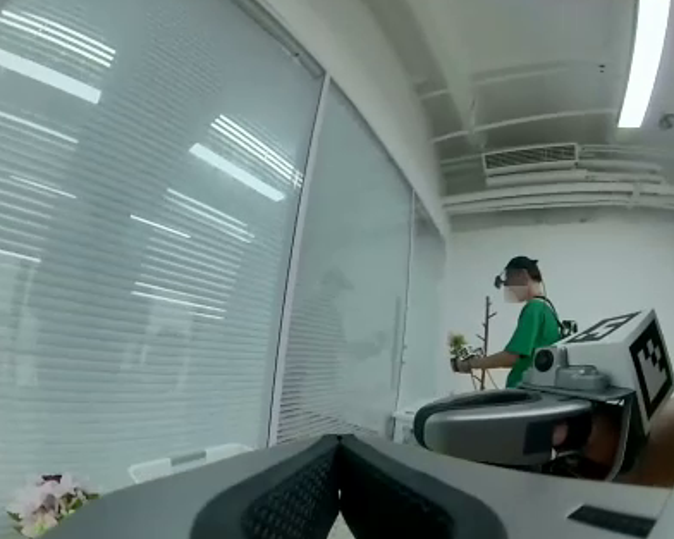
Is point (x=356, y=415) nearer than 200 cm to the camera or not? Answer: Yes.
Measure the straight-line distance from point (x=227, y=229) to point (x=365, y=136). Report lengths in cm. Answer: Somewhere around 99.1 cm.
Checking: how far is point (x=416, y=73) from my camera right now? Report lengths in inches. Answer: I'd estimate 76.7 in.
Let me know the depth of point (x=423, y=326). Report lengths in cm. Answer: Somewhere near 192.0 cm.
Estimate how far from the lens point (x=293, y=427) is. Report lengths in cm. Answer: Approximately 80.1 cm.
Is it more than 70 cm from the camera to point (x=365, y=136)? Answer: Yes.
